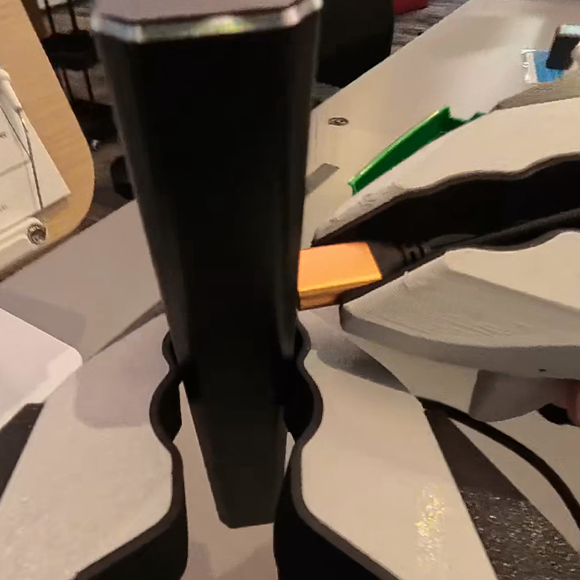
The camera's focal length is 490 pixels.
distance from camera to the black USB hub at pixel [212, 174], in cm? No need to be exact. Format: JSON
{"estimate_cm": 6}
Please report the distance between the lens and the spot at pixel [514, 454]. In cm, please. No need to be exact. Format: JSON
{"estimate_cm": 34}
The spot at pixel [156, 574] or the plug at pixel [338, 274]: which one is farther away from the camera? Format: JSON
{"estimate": "plug at pixel [338, 274]"}
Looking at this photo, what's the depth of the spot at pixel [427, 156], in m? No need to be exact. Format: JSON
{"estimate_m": 0.12}
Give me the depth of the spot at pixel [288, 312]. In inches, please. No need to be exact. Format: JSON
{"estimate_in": 4}
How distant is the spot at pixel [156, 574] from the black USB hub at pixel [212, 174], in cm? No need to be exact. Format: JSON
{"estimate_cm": 6}
